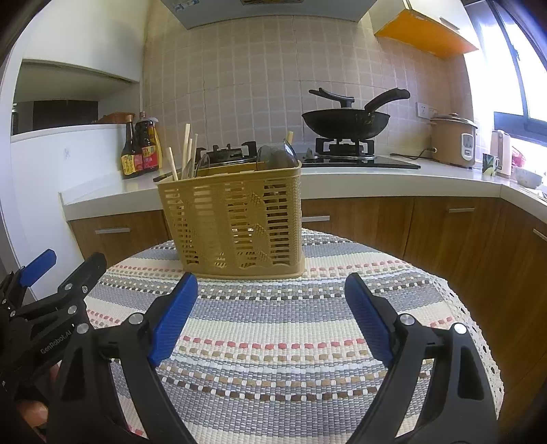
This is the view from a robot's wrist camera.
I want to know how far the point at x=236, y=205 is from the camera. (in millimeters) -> approximately 241 millimeters
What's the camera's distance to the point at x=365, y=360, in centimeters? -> approximately 15.2 centimeters
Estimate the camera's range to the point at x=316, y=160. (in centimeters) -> approximately 52.0 centimeters
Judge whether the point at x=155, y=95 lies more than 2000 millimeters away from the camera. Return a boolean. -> false
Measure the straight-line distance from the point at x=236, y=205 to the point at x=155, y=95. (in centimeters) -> approximately 102.0 centimeters
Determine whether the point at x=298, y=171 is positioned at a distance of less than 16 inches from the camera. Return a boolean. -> true
